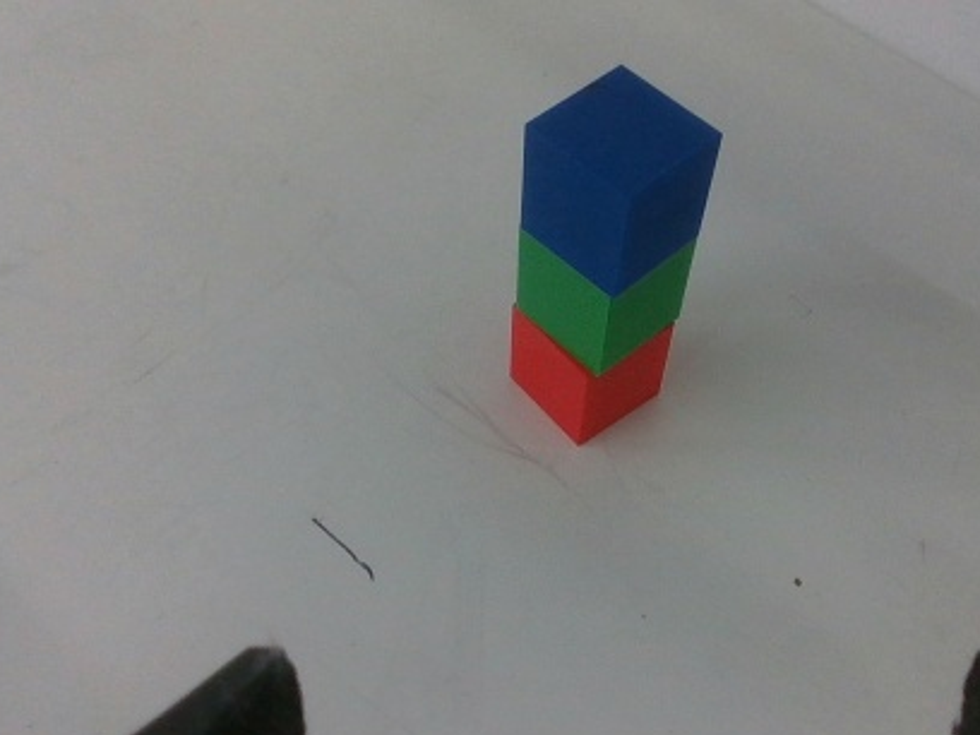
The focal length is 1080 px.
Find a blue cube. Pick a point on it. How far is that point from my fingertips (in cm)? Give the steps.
Where the fingertips would meet: pixel (627, 730), depth ≈ 11.9 cm
Blue cube: pixel (620, 152), depth ≈ 36.9 cm
Ahead = object depth − fingertip depth = 36.9 − 11.9 = 25.0 cm
Right of the fingertips ≈ 1.3 cm
Down from the fingertips ≈ -12.9 cm
Straight-line distance = √(ahead² + right² + down²) = √(25.0² + 1.3² + (-12.9)²) = 28.2 cm
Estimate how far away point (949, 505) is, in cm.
48.3
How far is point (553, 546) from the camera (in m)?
0.454
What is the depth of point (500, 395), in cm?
49.7
